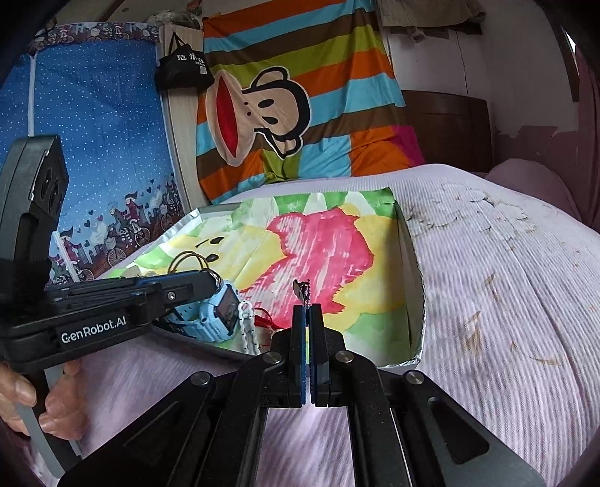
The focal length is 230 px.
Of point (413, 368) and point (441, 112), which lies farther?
point (441, 112)

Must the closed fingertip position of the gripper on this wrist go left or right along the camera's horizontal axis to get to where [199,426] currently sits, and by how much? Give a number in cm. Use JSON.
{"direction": "left", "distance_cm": 3.0}

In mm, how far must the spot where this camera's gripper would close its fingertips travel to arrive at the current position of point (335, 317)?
74

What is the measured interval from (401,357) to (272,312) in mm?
121

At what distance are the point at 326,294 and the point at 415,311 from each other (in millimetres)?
89

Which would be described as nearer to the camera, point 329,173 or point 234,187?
point 329,173

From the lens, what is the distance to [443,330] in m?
0.145

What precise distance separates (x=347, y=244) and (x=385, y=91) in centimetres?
129.4

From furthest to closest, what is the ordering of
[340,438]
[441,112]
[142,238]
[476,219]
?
[441,112]
[142,238]
[476,219]
[340,438]

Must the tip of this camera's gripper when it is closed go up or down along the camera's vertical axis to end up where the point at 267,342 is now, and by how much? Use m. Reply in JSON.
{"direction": "down", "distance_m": 0.037}

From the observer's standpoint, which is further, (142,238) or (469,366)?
(142,238)

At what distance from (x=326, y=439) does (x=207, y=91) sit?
5.448ft

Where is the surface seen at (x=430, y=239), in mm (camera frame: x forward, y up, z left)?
(234, 15, -148)

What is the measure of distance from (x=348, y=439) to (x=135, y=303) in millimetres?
131

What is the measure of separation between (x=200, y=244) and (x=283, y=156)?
3.467 ft

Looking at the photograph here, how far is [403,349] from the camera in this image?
0.146 m

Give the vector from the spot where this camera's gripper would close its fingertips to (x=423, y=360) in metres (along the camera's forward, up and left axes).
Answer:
(0.006, -0.041, -0.086)

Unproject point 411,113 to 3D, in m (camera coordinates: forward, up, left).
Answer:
(1.139, 0.875, -0.690)

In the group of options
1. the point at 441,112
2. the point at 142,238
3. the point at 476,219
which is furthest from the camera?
the point at 441,112

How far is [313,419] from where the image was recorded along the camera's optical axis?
0.383 feet

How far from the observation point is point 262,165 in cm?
120.1

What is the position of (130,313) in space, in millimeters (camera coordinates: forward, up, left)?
(75, -26, 72)

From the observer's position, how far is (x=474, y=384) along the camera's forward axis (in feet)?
0.316

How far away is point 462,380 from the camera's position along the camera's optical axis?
0.345 feet

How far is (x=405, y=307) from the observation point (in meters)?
0.183

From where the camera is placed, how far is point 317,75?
113.6 cm

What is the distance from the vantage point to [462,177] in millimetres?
318
